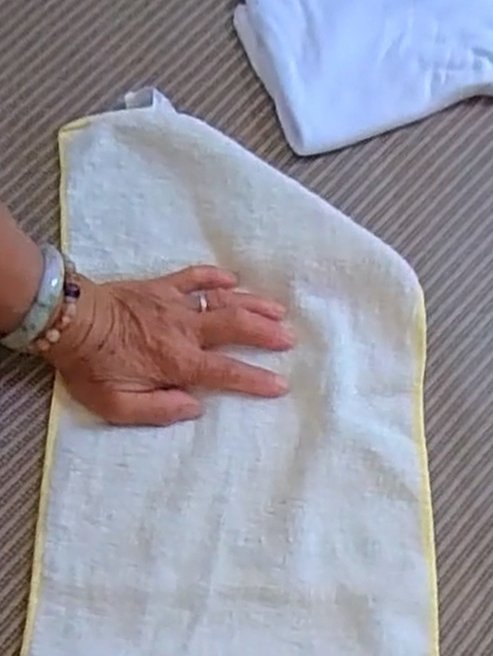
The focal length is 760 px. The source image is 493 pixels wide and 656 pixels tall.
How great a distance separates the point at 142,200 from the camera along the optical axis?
22.48 inches

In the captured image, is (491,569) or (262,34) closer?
(491,569)

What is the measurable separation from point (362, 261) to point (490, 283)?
0.102 metres

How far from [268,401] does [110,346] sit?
0.370 feet

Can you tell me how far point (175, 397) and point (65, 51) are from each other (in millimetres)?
293

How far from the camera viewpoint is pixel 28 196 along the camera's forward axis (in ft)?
1.875

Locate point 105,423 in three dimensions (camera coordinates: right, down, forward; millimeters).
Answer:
(-94, 65, 503)

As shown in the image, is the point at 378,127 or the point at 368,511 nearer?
the point at 368,511

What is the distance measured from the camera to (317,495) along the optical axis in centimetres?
48.9

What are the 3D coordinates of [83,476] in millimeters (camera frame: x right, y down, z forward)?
(-107, 98, 487)

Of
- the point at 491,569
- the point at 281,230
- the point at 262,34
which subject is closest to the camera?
the point at 491,569

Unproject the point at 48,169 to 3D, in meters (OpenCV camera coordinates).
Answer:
(-0.146, -0.112, 0.573)

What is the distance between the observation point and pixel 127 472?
491 millimetres

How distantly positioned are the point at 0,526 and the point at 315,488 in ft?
0.674

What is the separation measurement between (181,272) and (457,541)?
26.2 centimetres

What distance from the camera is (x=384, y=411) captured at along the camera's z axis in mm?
518

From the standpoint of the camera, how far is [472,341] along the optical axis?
555mm

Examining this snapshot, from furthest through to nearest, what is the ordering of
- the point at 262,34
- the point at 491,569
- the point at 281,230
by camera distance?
the point at 262,34 > the point at 281,230 > the point at 491,569

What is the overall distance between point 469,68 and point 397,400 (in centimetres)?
26.8

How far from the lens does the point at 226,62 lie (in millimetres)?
622

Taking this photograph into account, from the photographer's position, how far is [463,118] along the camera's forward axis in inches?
24.25

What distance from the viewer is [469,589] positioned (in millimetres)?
482
